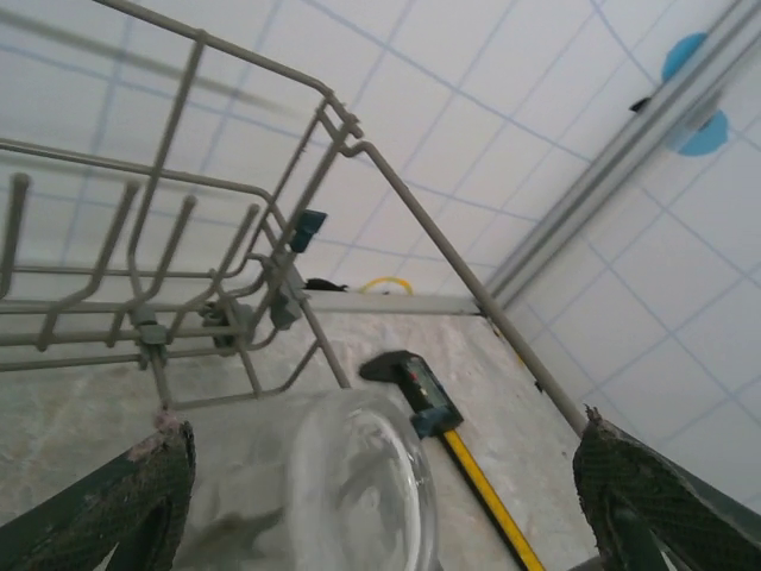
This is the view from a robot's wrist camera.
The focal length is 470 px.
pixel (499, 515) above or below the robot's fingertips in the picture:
below
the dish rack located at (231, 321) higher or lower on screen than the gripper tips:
higher
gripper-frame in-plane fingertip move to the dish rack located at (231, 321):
left: 3.4in, then down: 2.6in
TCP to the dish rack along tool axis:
6.2in
